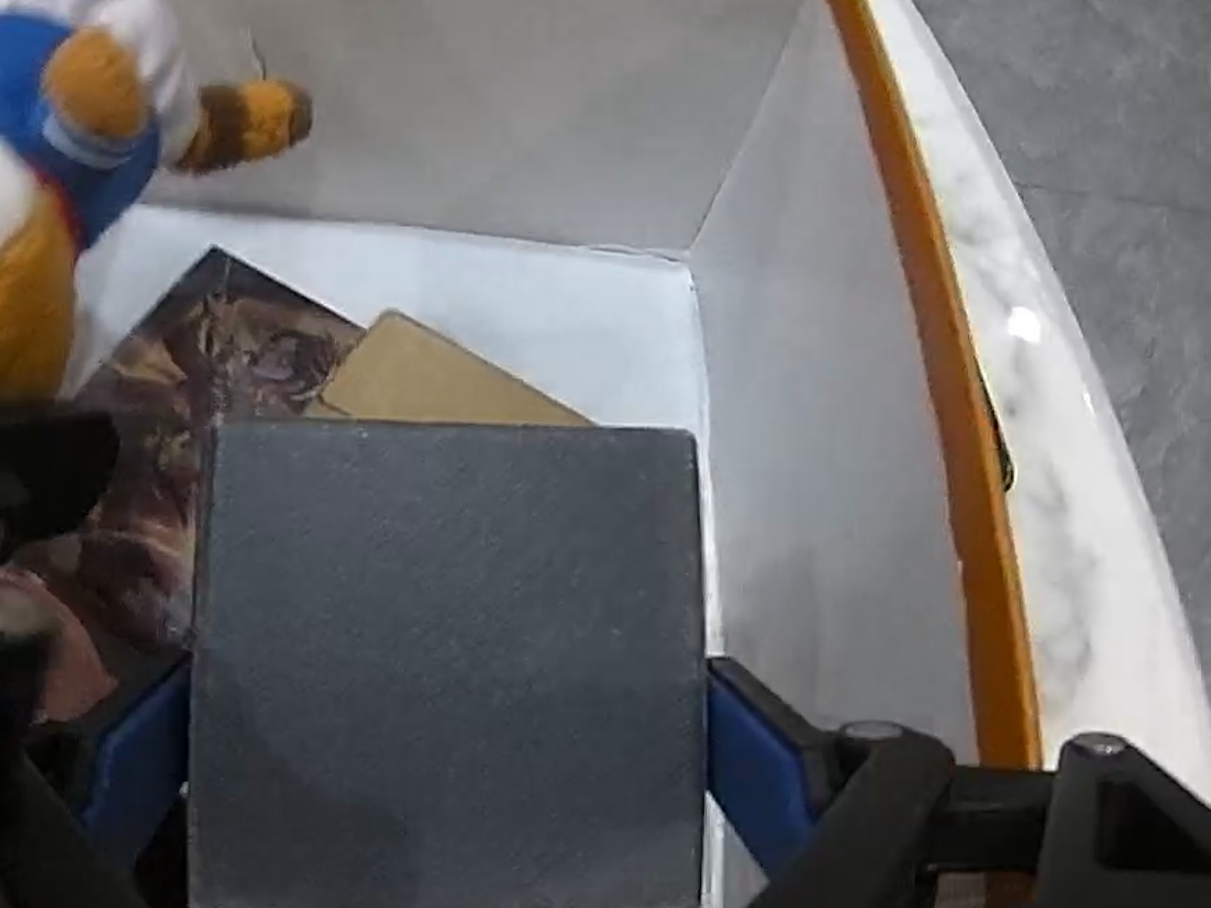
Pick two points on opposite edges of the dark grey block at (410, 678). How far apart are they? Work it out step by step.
Physical size ≈ 6.2 cm
Endpoints: (191, 674), (706, 684)
Size in the image = sqrt((706 - 191)^2 + (684 - 674)^2) = 515 px
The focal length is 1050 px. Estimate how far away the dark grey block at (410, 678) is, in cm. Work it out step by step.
Depth = focal length * physical size / size in the image = 1050 * 6.2 / 515 = 12.6 cm
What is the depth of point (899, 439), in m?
0.158
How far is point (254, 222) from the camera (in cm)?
27.3
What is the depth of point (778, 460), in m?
0.211
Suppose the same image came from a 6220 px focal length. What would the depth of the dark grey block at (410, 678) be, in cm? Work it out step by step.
Depth = focal length * physical size / size in the image = 6220 * 6.2 / 515 = 74.9 cm
